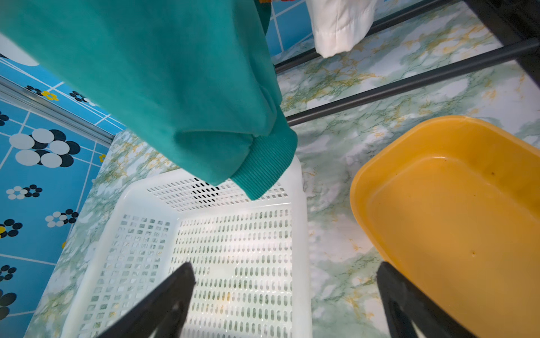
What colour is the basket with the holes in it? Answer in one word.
White
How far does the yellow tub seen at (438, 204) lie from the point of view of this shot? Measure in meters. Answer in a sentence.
The camera depth at the yellow tub seen at (438, 204) is 0.228 m.
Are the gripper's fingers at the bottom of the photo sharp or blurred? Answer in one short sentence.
The gripper's fingers are blurred.
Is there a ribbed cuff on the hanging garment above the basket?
Yes, there is.
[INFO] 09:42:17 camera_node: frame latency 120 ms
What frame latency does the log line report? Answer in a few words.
120 ms
